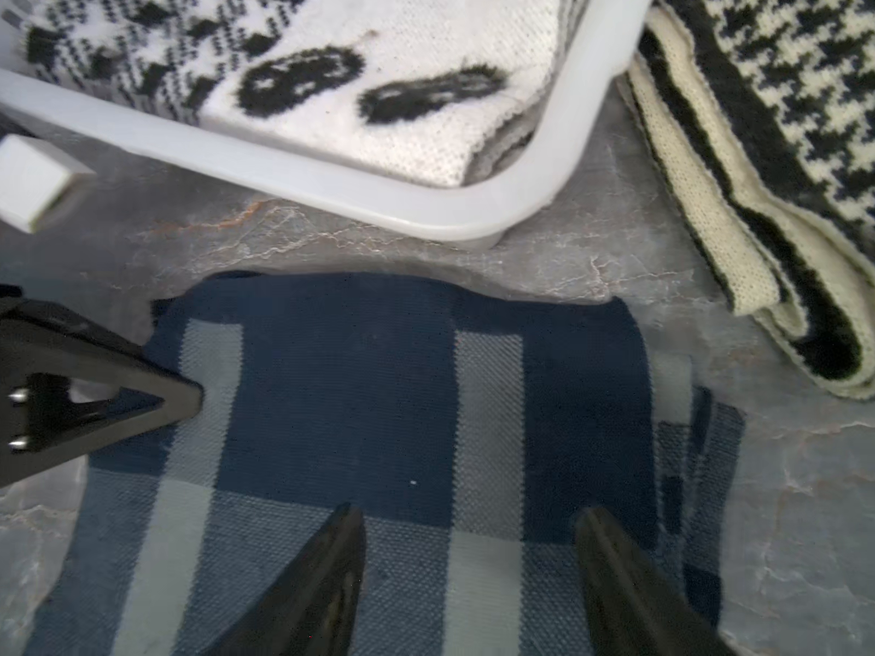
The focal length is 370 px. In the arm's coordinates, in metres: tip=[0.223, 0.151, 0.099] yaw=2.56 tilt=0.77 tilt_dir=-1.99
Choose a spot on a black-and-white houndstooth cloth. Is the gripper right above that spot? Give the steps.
Black-and-white houndstooth cloth: at (816, 130)
Spot straight below the gripper: (488, 498)
Error right in the picture ≈ 0.143 m
Error up in the picture ≈ 0.139 m
Picture right, in the arm's axes = (cos(yaw), sin(yaw)) = (cos(2.56), sin(2.56)) = (-0.836, 0.549)
Picture up, in the arm's axes = (-sin(yaw), cos(yaw)) = (-0.549, -0.836)
Move = error right × picture right + error up × picture up = 0.143 × (-0.836, 0.549) + 0.139 × (-0.549, -0.836) = (-0.196, -0.038) m
Target = tip + move = (0.223, 0.151) + (-0.196, -0.038) = (0.027, 0.113) m
Distance to move = √((-0.196)² + (-0.038)²) = 0.200 m
Lined up (within 0.02 m)? 0.200 ≥ 0.02, so no
